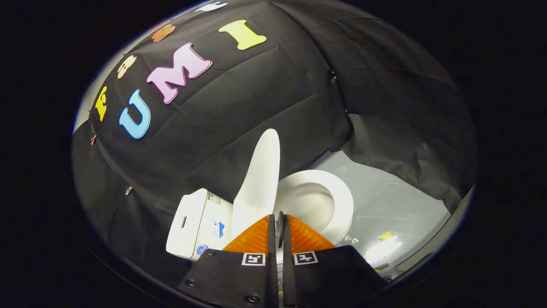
need distance the spot at (168, 181) to the spot at (349, 176)
Report lengths in mm. -> 1283mm
What distance separates the spot at (211, 210) from the camera in mm? -> 468mm
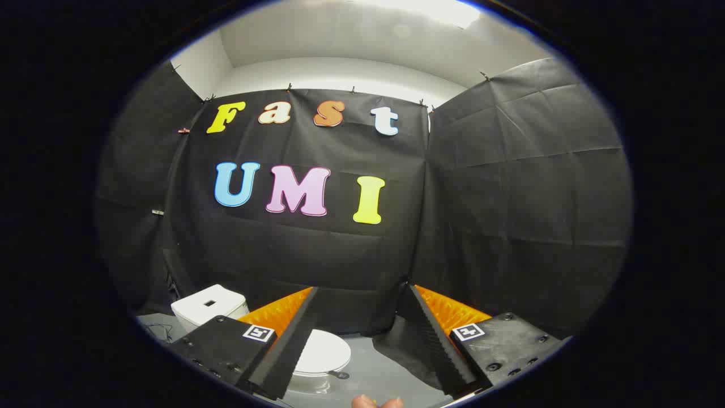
need distance the spot at (250, 215) to the spot at (296, 166)
Report lengths in mm. -> 431mm
What distance separates the spot at (370, 96) from the camera in mm? -> 1166mm
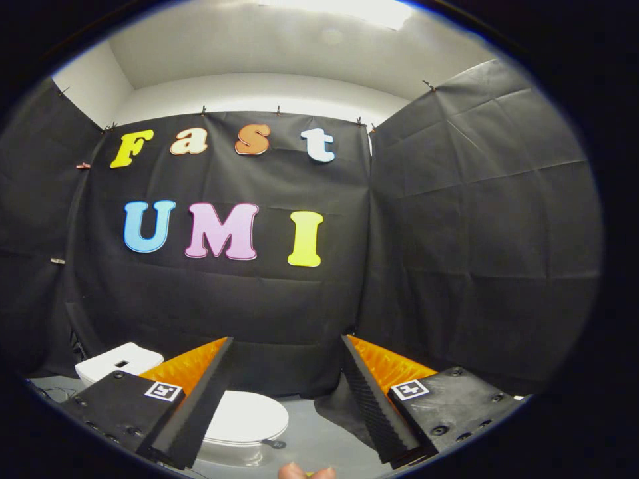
need distance the spot at (283, 128) to the spot at (436, 305)
Report lengths in mm. -> 1355mm
What distance separates the spot at (436, 305) from the camera in mm? -> 740mm
